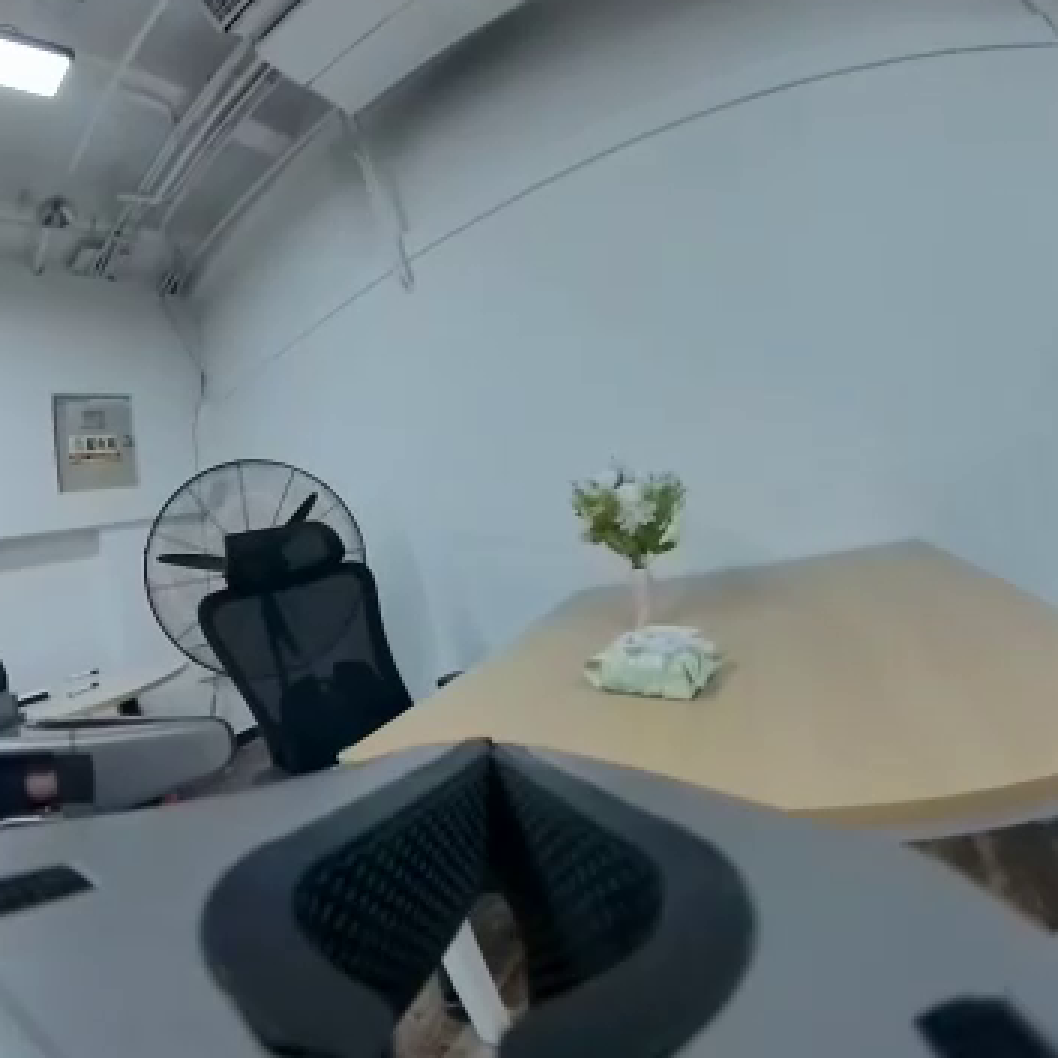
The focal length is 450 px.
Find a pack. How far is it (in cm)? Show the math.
Pixel: (648, 660)
Opposite edges: (588, 663), (720, 663)
Size in the image = 720 - 588 = 132 px
True size ~ 18.6 cm
Depth = focal length * true size / size in the image = 450 * 18.6 / 132 = 63.4 cm
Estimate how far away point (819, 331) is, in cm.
101.3
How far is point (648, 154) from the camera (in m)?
1.15
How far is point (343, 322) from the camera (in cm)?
183.3
